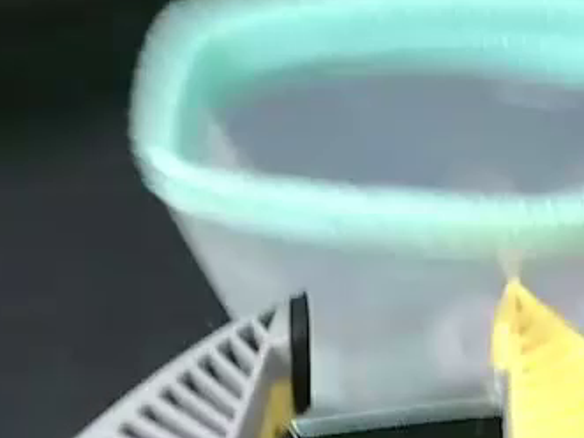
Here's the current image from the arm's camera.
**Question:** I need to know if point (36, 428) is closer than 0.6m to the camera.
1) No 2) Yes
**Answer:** 2)

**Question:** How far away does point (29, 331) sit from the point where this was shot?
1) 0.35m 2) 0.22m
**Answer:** 1)

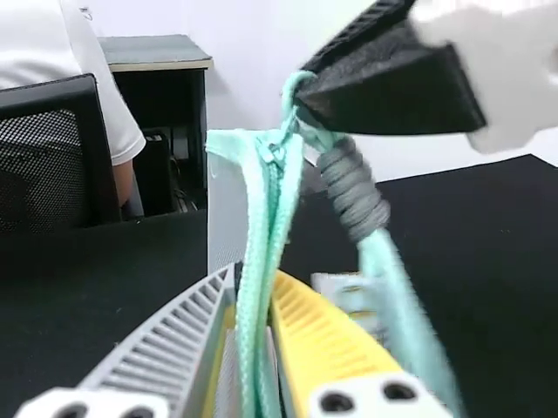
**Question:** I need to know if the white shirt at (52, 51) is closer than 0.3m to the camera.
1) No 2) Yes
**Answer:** 1)

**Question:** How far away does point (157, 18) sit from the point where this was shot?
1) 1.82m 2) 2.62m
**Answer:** 1)

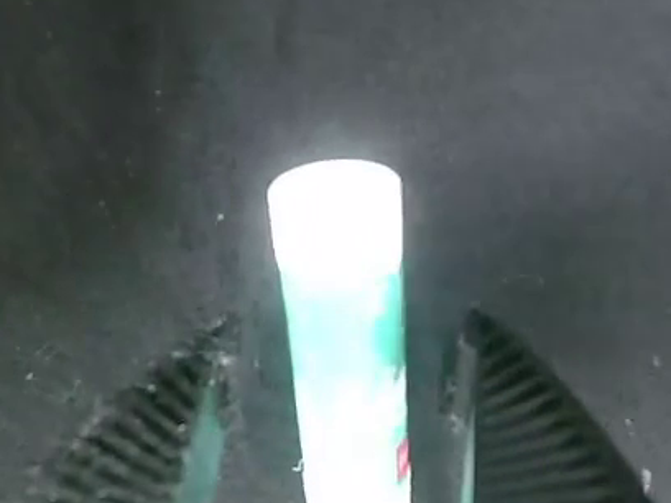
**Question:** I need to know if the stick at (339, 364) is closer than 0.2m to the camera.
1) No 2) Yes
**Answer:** 2)

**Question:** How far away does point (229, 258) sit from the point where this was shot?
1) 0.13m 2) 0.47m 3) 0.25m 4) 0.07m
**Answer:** 1)

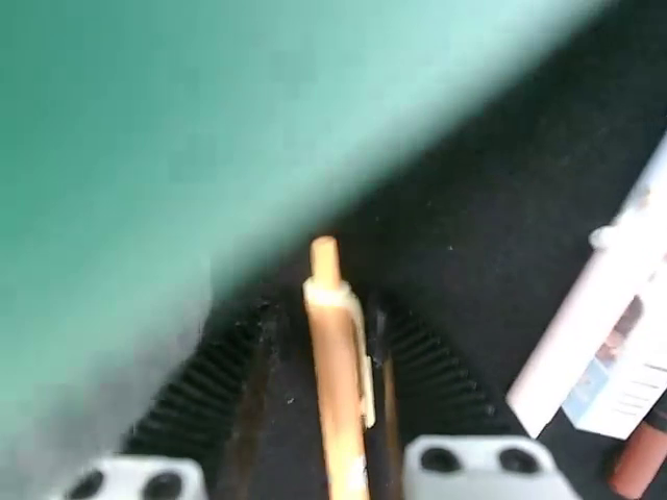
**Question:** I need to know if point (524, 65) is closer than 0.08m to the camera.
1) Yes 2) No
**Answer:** 2)

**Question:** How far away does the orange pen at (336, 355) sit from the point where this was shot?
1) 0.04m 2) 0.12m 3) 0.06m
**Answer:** 2)

